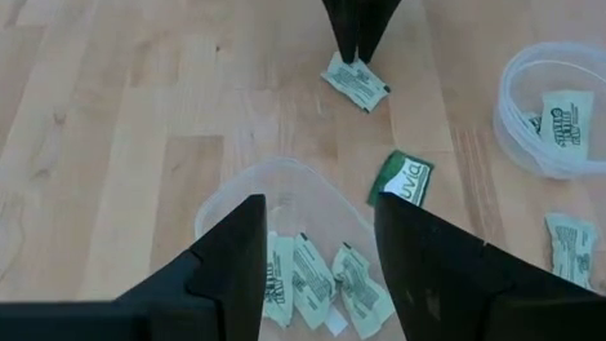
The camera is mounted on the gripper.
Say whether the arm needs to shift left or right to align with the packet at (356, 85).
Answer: Right
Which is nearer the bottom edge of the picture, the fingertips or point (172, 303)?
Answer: Point (172, 303)
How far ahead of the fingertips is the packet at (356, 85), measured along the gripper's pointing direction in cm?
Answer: 26cm
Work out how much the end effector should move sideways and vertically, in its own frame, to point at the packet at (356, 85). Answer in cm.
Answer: 6cm right; 3cm down
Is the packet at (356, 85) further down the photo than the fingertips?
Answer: No
